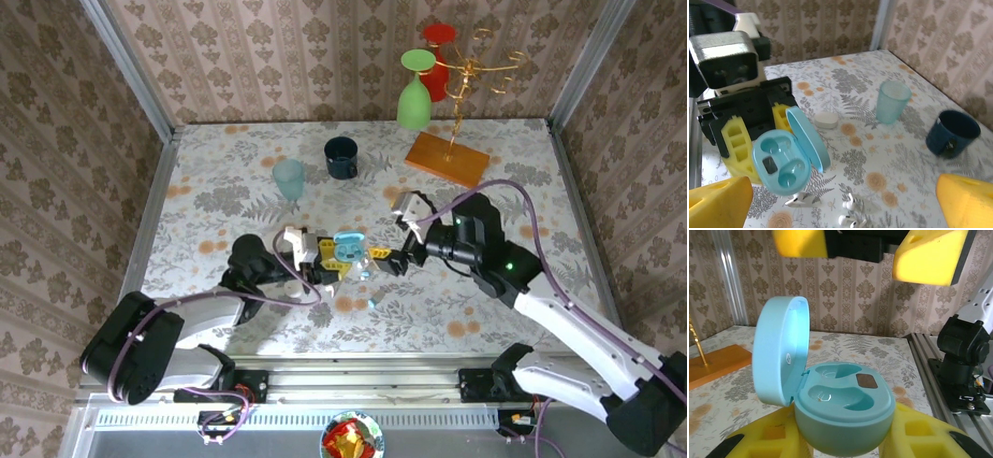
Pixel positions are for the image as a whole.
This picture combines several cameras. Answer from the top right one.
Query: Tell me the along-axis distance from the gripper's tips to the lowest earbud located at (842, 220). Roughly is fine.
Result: 5 in.
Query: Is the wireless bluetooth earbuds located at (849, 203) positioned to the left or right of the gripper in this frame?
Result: Right.
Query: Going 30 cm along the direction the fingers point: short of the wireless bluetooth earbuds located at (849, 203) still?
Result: No.
